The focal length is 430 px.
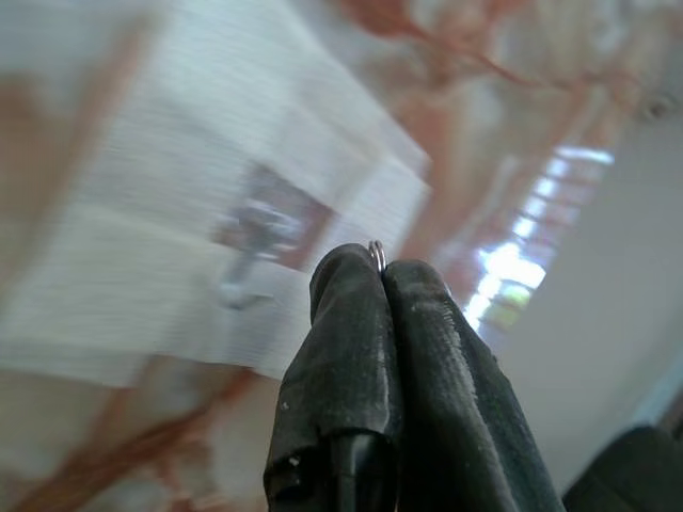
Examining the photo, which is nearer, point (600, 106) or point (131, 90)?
point (131, 90)

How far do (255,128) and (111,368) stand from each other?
0.072 meters

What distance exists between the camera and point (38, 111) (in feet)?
0.275

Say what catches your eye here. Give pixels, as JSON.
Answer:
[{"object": "key ring", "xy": [376, 251]}]

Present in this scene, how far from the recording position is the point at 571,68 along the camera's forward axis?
0.627 ft

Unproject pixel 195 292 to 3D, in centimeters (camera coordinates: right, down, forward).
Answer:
(-3.8, 1.1, 11.5)

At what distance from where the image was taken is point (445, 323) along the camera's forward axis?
0.064 meters

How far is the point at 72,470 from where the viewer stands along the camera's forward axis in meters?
0.115

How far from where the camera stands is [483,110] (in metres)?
0.164

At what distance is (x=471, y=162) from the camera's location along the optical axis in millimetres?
170

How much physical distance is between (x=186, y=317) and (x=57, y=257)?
0.035 meters

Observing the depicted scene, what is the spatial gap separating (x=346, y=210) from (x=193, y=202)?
4.9 centimetres

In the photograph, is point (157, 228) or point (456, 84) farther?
point (456, 84)

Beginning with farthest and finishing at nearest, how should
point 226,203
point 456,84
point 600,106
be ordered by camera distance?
point 600,106, point 456,84, point 226,203

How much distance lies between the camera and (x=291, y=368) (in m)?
0.065

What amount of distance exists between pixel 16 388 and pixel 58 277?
0.029 metres

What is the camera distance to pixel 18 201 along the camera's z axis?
86 millimetres

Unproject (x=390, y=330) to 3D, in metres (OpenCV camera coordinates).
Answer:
(0.008, 0.012, 0.066)
